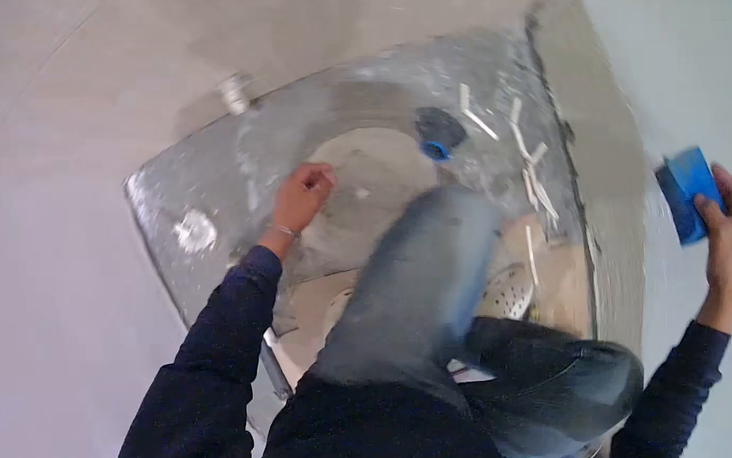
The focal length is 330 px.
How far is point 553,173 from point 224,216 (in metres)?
0.76

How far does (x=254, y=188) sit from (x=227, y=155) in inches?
3.89

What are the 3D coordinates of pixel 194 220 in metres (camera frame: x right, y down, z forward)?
(-0.391, -0.023, 0.674)

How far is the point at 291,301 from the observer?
71.6 cm

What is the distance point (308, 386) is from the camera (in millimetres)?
416

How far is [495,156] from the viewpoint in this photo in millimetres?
653

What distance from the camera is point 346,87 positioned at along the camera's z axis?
0.62 metres

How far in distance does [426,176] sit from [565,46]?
0.40m

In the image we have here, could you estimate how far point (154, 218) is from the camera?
2.171ft

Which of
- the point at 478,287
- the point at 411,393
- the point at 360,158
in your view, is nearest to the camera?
the point at 411,393

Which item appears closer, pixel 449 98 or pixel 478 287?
pixel 478 287

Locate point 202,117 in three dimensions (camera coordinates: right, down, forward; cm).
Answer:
(-33.6, -23.1, 58.4)

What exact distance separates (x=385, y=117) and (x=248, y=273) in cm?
40.7

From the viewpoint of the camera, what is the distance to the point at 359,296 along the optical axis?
43.3cm

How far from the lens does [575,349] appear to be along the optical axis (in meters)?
0.37

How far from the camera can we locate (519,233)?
27.36 inches

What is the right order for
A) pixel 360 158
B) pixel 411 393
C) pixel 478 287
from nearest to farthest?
pixel 411 393, pixel 478 287, pixel 360 158

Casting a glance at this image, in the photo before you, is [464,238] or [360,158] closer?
[464,238]

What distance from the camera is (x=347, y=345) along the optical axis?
1.368ft

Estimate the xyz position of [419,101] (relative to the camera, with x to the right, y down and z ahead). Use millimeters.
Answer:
(106, -258, 621)

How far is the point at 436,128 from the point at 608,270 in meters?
0.52

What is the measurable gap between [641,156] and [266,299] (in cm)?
62.7

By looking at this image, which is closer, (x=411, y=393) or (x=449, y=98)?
(x=411, y=393)
